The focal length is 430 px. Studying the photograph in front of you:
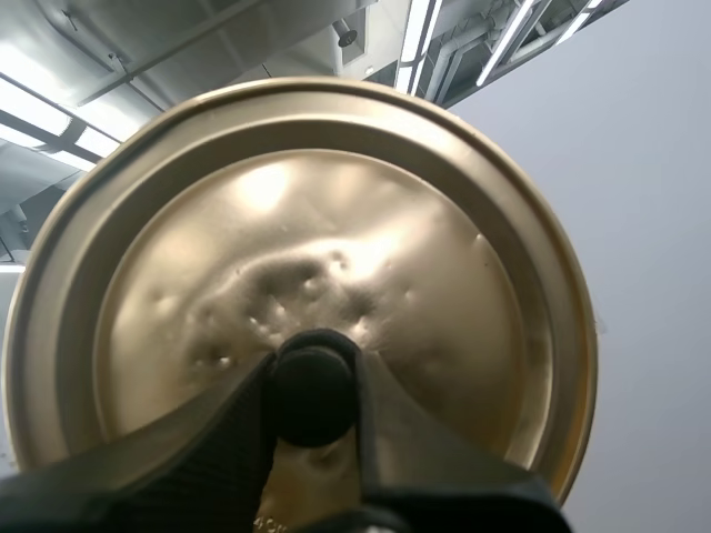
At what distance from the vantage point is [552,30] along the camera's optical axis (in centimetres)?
335.9

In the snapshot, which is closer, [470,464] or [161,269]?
[470,464]

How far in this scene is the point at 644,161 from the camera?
545 millimetres

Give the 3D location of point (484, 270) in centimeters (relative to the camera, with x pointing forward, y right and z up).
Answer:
(14.0, 3.9, -0.2)

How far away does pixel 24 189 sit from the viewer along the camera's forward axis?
2.887 metres

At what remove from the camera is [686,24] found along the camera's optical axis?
57.7 cm

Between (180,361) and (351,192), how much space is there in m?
0.076

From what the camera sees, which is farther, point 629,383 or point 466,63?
point 466,63

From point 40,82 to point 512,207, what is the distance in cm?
301.2

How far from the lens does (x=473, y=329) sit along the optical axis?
138 mm

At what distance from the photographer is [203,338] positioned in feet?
0.440

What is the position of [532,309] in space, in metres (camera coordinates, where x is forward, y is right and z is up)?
(0.138, 0.054, -0.014)

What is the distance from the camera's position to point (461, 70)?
3.776m

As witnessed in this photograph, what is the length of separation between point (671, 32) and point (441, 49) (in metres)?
3.203

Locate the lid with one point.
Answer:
(333, 223)

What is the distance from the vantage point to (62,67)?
2285 mm

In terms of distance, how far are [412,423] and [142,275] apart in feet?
0.331

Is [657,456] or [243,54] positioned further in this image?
[243,54]
